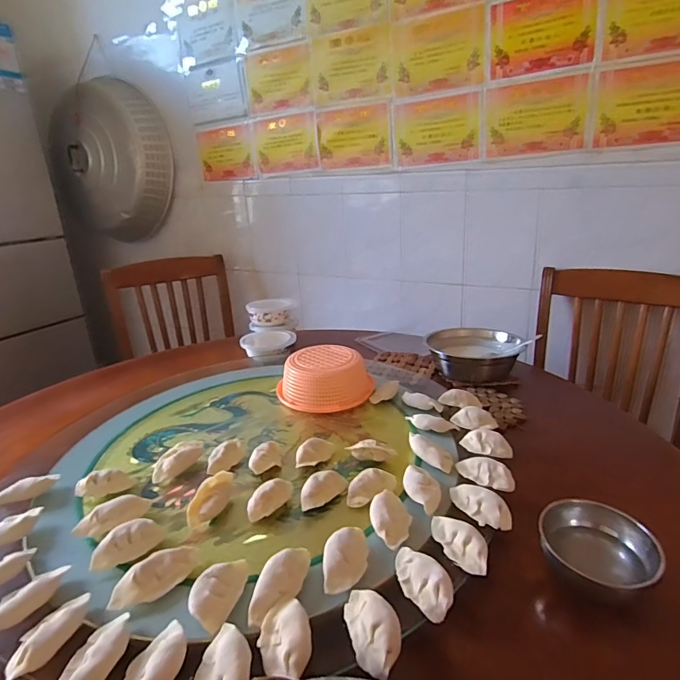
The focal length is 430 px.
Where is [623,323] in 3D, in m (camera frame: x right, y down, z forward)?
(0.737, -0.046, 1.092)

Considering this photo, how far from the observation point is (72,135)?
63.46 inches

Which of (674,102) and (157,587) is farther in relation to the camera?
(674,102)

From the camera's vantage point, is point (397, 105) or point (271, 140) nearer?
point (397, 105)

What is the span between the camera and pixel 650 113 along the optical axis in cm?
97.2

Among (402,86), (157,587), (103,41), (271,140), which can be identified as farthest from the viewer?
(103,41)

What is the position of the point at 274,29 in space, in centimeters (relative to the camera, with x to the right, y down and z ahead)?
(-20.6, -98.1, 133.8)

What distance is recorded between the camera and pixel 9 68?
1523 millimetres

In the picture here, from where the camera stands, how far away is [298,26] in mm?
1303

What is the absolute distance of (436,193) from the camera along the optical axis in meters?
1.289

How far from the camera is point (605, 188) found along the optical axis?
1.060m

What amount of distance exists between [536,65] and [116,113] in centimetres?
141.9

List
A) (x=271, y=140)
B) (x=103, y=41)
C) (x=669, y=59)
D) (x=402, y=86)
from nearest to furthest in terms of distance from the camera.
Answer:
(x=669, y=59), (x=402, y=86), (x=271, y=140), (x=103, y=41)

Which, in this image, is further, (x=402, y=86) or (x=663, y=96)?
(x=402, y=86)

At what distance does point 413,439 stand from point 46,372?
166.9 centimetres

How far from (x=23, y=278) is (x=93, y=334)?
1.012ft

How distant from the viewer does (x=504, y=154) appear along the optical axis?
116.6 centimetres

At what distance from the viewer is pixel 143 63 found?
1611 millimetres

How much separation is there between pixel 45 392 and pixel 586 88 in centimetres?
143.9

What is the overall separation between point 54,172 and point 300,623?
1.907 metres

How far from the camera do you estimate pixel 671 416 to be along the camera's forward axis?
112.6 cm

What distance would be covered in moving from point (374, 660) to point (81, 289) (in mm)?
1823

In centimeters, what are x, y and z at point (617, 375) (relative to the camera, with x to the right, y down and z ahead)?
(74.2, 9.3, 112.5)
